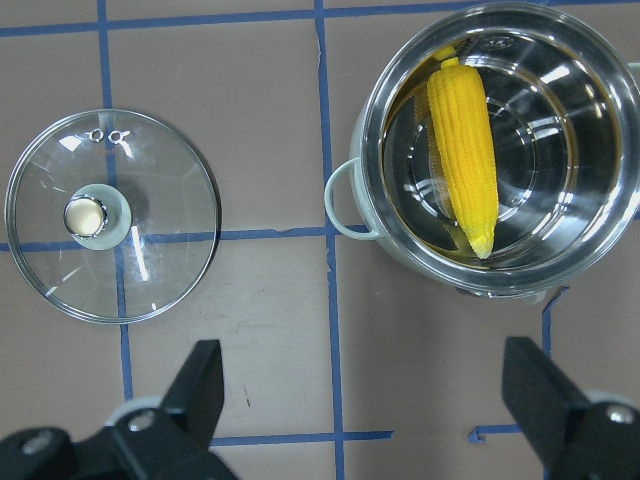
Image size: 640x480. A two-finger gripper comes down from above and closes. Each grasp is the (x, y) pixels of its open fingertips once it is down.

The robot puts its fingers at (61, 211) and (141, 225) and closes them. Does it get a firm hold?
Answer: Yes

